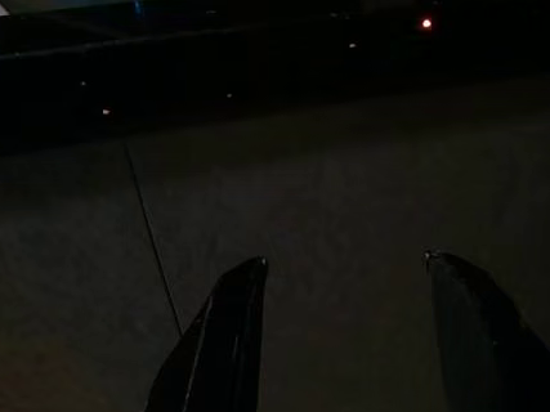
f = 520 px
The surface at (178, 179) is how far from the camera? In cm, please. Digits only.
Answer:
35.9
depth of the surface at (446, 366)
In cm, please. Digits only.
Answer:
9.9
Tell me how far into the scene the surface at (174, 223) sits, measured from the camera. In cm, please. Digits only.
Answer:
38.2
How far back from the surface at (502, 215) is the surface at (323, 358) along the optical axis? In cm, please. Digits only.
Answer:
7.2
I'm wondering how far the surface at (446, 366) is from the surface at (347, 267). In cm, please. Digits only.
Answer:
35.3
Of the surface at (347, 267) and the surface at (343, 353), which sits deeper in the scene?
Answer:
surface at (343, 353)
